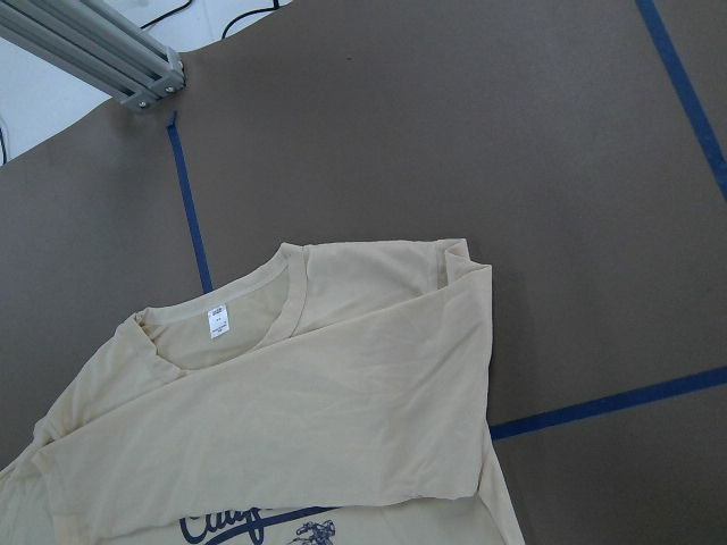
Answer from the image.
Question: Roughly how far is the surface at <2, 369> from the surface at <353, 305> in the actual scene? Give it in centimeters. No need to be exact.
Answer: 40 cm.

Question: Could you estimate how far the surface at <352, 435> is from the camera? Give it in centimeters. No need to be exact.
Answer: 40 cm.

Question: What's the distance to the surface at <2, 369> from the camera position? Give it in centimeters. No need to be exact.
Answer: 55 cm.

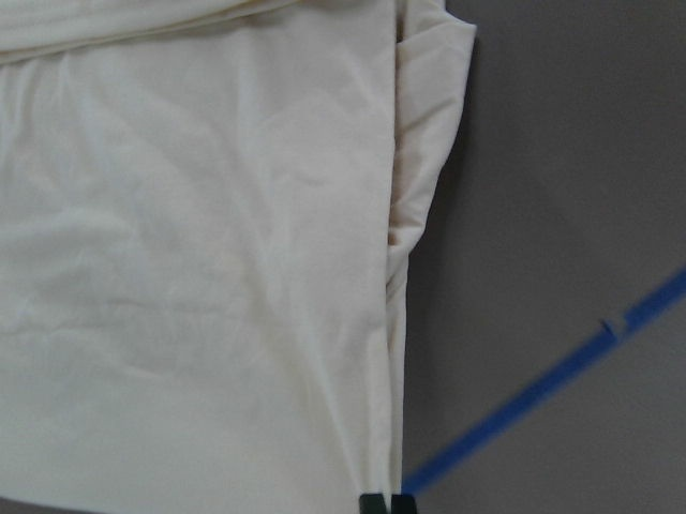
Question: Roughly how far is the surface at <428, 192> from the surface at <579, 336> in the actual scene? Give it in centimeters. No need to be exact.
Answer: 10 cm.

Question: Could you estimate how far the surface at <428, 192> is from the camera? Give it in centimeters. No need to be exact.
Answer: 23 cm.

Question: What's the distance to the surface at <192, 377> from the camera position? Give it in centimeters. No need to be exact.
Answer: 27 cm.

